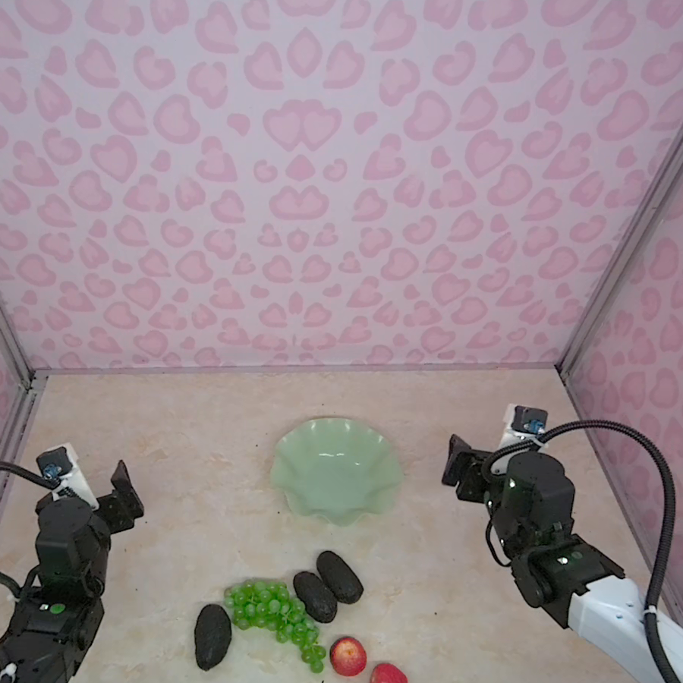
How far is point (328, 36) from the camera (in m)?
0.798
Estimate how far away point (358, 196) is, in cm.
97.6
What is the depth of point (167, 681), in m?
0.836
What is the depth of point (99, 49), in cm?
81.0
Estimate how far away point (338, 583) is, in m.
0.886
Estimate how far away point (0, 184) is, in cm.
95.0
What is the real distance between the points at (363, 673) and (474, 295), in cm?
73.4
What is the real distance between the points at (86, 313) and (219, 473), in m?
0.431
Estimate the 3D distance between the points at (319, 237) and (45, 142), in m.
0.480
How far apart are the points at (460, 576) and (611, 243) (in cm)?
66.8
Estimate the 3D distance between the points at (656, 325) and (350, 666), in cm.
78.8
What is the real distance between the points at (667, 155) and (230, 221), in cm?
71.5
